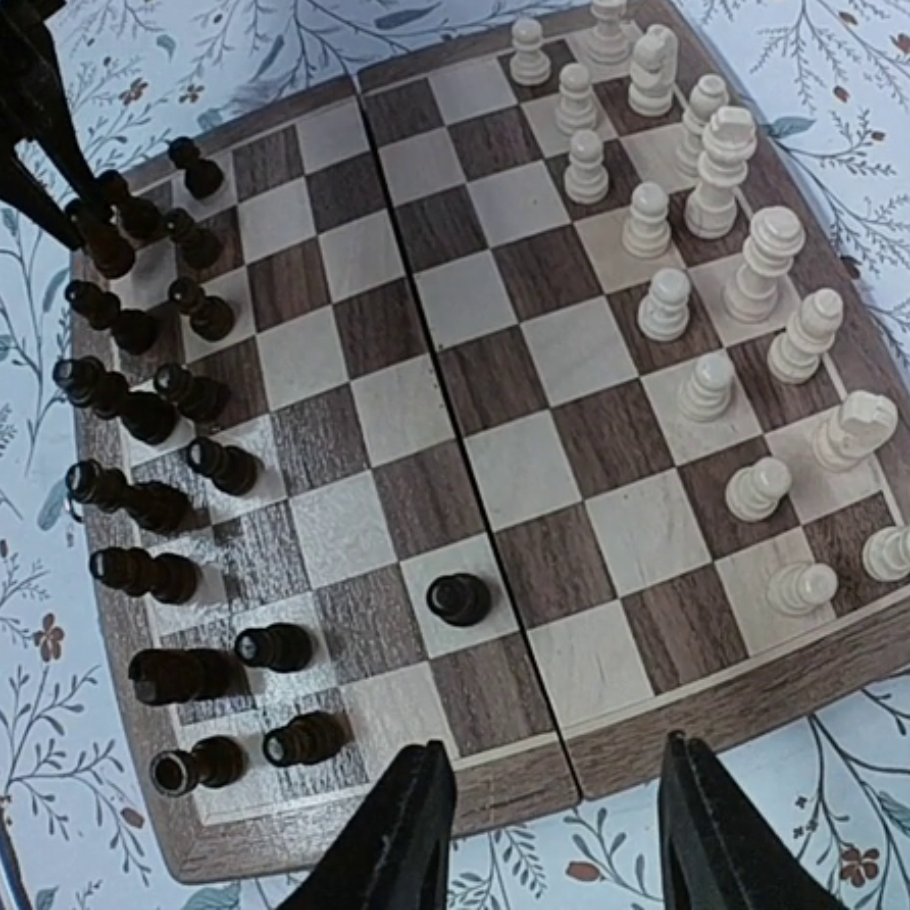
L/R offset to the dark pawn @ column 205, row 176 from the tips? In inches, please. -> 5.3 left
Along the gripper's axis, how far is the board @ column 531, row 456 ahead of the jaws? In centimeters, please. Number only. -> 12.2
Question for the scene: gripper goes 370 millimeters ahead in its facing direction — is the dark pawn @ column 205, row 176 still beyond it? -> No
